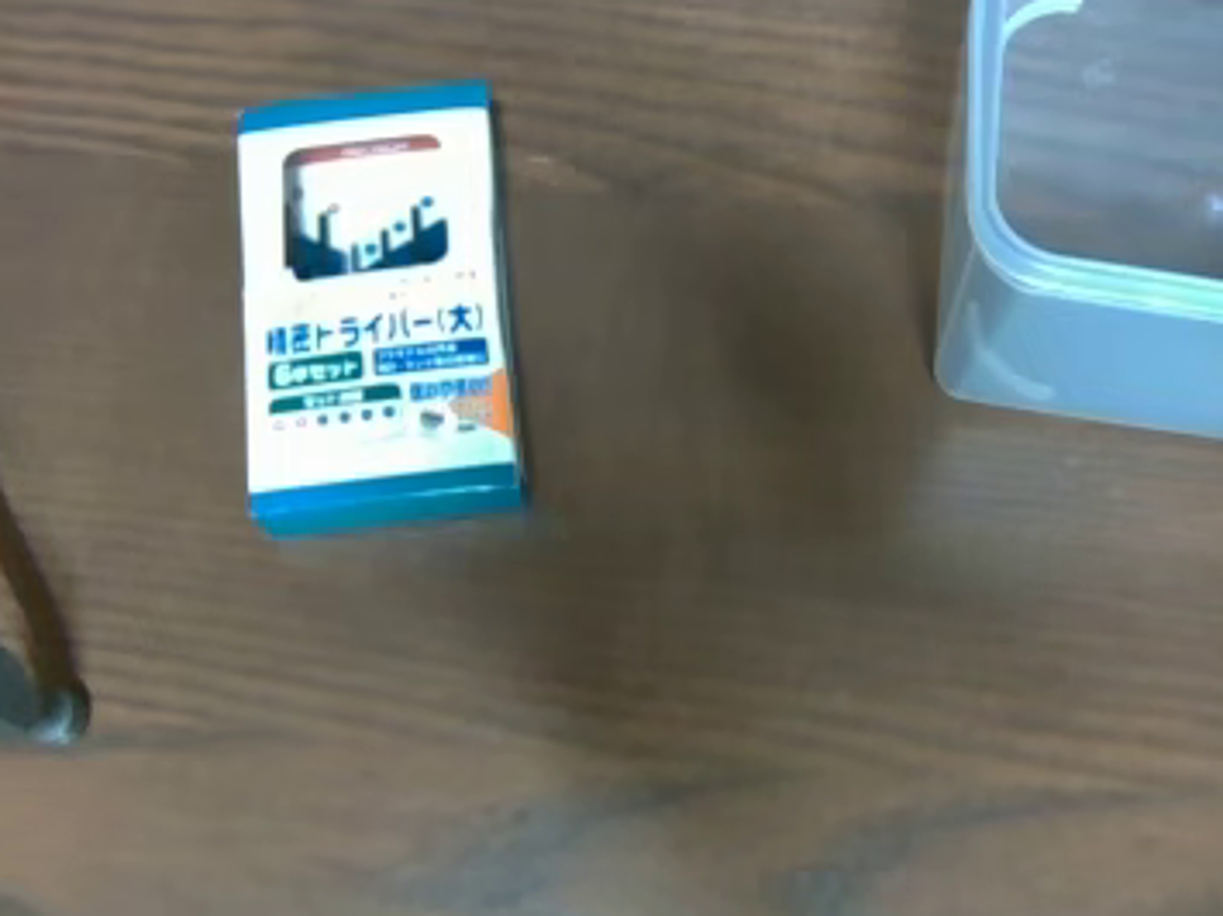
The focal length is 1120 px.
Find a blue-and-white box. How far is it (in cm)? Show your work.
Position in the image: (377, 284)
Edge pixels: (245, 321), (505, 298)
Size in the image = sqrt((505 - 245)**2 + (321 - 298)**2) = 261 px
Real size ~ 7.7 cm
Distance from the camera = focal length * real size / size in the image = 1120 * 7.7 / 261 = 33.0 cm
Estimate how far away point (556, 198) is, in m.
0.358
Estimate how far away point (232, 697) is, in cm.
32.1
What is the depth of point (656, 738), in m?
0.318
